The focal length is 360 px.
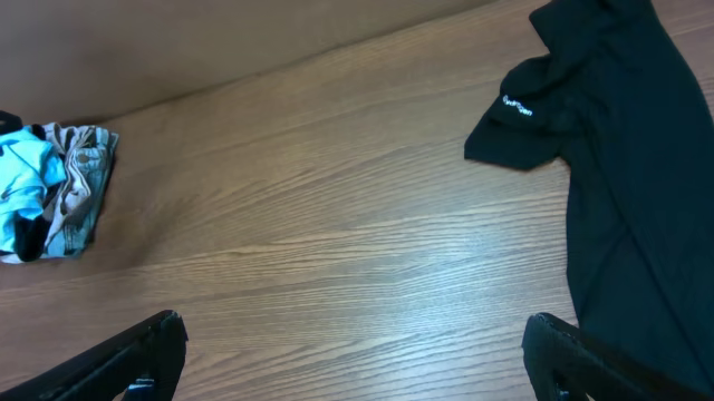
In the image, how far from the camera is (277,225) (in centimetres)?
60.5

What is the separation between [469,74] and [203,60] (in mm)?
502

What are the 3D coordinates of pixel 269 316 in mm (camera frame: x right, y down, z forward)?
(-128, 180, 549)

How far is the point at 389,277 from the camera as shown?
1.692 feet

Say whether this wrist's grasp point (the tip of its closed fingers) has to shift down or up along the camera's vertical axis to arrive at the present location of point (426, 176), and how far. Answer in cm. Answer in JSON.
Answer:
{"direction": "up", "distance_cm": 6.9}

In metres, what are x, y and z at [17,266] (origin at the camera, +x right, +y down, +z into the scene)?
(-0.714, 0.144, 0.761)

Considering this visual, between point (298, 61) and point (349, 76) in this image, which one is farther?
point (298, 61)

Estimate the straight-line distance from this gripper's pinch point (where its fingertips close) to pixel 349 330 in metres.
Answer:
0.44

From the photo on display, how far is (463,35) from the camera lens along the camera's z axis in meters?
0.64

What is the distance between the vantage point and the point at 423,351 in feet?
1.53

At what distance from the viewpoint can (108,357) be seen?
0.07m

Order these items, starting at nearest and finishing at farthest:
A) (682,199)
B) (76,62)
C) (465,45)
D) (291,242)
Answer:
(682,199), (291,242), (465,45), (76,62)

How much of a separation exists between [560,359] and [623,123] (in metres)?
0.53

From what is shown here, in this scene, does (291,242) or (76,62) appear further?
(76,62)

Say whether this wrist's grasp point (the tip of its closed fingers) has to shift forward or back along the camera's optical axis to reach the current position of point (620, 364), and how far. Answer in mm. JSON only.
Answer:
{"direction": "back", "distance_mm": 30}

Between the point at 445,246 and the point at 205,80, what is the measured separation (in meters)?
0.60

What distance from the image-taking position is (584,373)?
72 mm

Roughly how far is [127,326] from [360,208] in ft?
1.49

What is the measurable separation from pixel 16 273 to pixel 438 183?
88.2cm

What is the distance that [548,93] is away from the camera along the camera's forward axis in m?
0.53

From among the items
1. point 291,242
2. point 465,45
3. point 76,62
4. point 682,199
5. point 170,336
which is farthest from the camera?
point 76,62

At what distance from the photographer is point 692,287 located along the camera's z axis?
397 millimetres

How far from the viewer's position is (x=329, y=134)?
25.31 inches

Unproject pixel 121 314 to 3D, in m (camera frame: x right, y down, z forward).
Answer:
(-0.411, 0.205, 0.634)

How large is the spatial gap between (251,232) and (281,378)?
0.23 m

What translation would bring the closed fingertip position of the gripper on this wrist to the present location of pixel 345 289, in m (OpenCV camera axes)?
(-0.012, 0.097, 0.435)

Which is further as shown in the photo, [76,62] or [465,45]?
[76,62]
